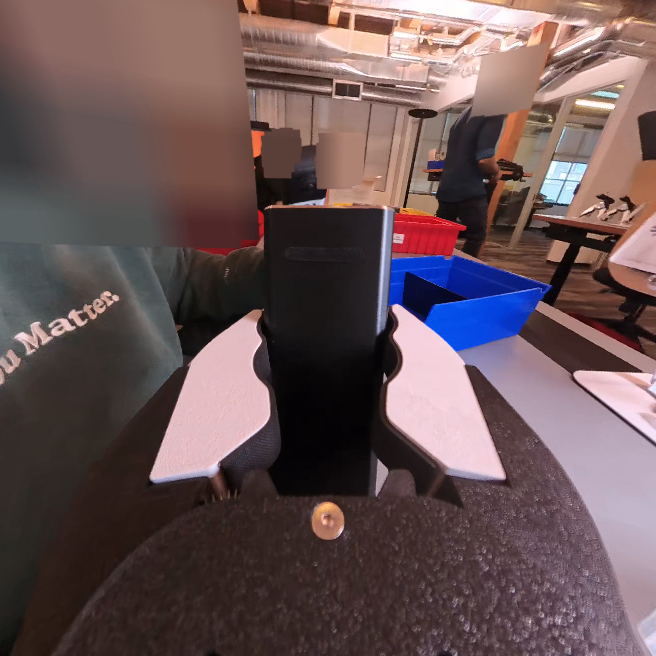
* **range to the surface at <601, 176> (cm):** 385
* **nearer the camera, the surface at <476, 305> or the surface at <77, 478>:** surface at <77, 478>
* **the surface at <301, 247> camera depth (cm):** 10
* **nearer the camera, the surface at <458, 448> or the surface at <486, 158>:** surface at <458, 448>
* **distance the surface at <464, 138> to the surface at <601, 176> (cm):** 342
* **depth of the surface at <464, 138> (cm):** 204
